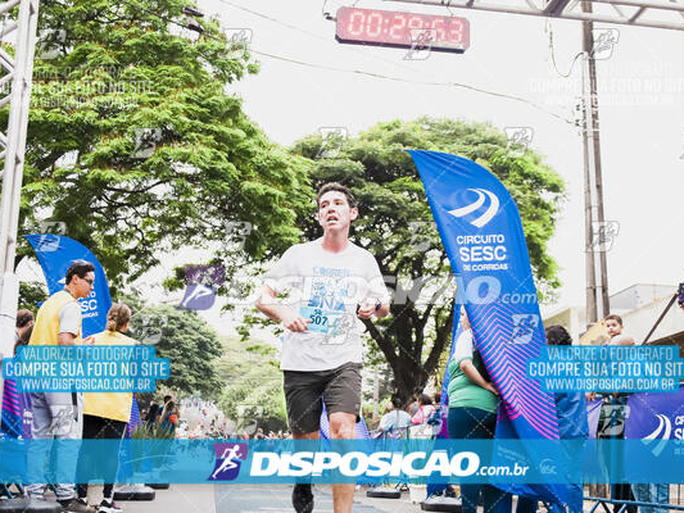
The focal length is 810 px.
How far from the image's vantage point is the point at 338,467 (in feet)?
14.3

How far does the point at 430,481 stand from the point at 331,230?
384cm

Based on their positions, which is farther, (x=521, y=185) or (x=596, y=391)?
(x=521, y=185)

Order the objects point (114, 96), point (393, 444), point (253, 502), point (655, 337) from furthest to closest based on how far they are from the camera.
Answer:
point (655, 337)
point (114, 96)
point (393, 444)
point (253, 502)

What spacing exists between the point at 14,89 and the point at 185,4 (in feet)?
43.2

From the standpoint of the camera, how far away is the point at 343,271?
4.85m

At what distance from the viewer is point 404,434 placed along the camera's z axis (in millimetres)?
12876

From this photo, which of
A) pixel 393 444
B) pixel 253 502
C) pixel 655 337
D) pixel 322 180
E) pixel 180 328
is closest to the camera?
pixel 253 502

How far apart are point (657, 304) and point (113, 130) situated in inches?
486

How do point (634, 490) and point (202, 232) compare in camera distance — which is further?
point (202, 232)

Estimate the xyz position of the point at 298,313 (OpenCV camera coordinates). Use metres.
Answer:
(-0.25, 0.33, 4.67)

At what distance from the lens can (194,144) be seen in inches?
627

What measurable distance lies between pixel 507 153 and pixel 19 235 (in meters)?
15.0

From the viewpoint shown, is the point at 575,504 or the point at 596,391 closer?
the point at 575,504

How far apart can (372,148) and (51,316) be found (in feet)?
61.9

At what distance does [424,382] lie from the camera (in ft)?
82.1

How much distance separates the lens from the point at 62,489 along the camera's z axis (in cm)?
584

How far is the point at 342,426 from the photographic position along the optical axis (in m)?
4.50

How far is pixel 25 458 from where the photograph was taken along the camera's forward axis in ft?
18.2

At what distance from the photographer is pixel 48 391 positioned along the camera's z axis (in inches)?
237

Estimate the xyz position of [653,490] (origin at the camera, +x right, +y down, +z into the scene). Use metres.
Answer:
(2.39, 1.79, 6.21)

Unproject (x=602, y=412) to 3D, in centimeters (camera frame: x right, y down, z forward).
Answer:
(229, 137, 714)

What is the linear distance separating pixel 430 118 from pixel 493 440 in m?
22.2
